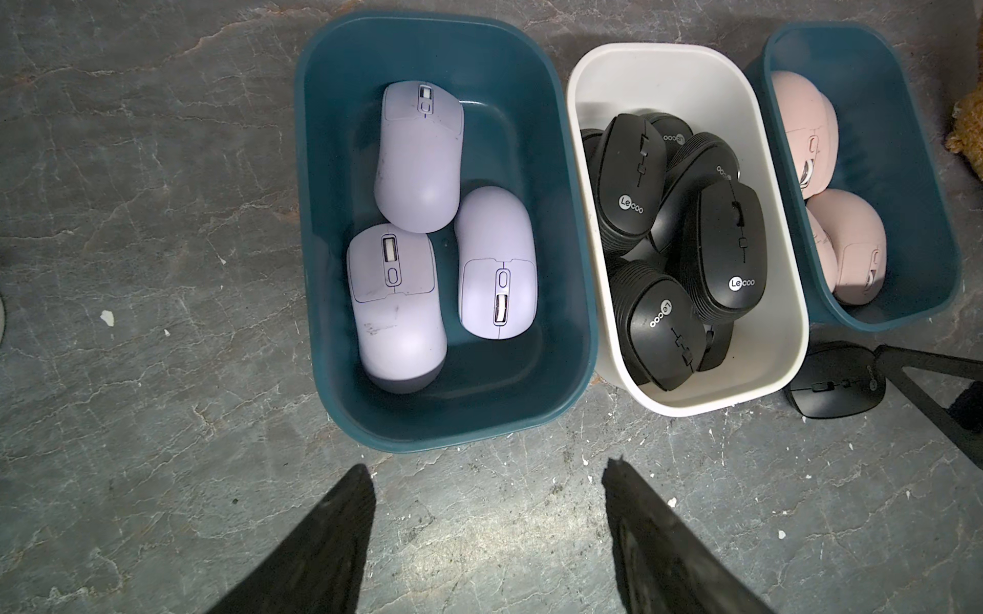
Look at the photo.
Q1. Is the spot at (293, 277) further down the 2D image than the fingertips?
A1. no

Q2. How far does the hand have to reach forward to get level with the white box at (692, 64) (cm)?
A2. 25

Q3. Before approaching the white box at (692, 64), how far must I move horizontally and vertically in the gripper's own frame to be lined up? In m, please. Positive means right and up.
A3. (0.16, 0.12)

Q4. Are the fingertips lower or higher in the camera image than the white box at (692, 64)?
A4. lower

